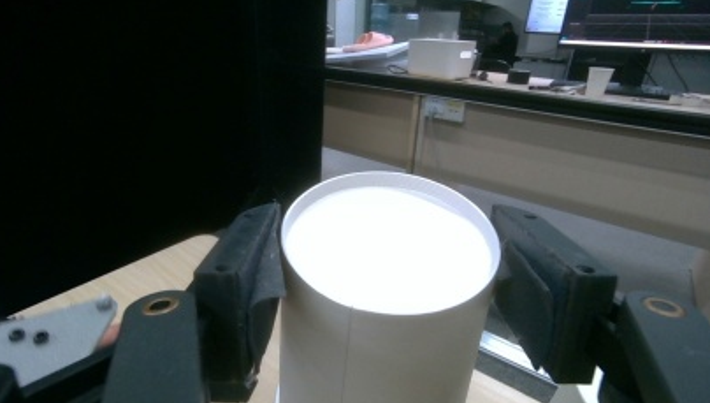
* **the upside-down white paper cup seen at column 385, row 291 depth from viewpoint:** 7 cm
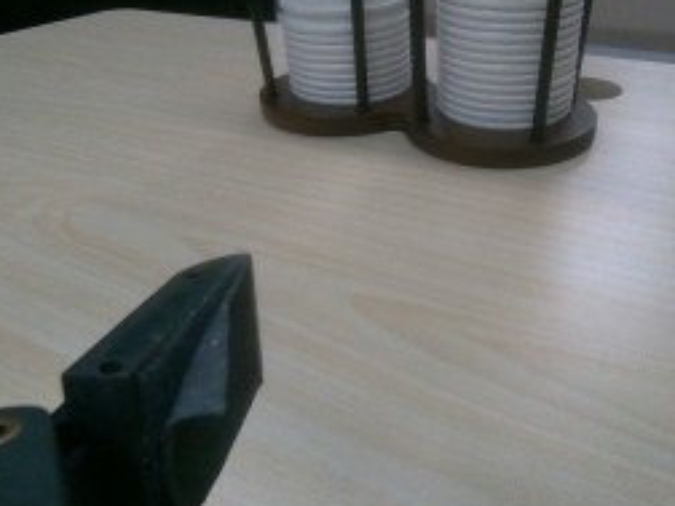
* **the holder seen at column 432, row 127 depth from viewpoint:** 30 cm
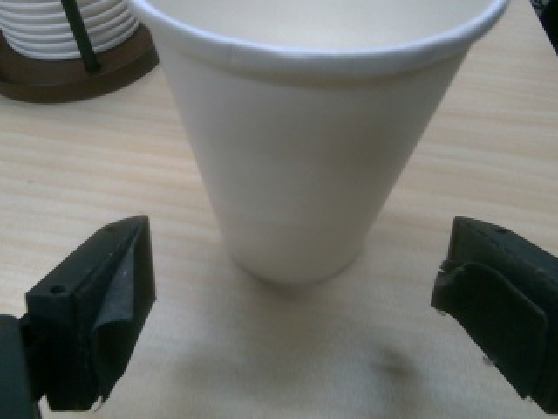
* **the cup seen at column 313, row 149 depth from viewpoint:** 7 cm
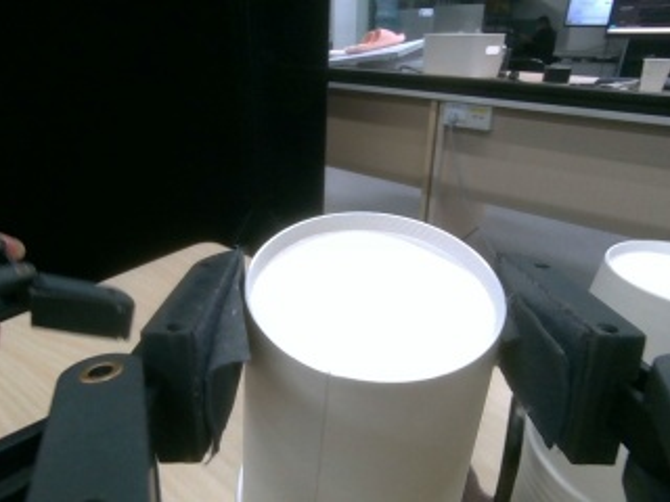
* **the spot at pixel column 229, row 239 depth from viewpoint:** 154 cm
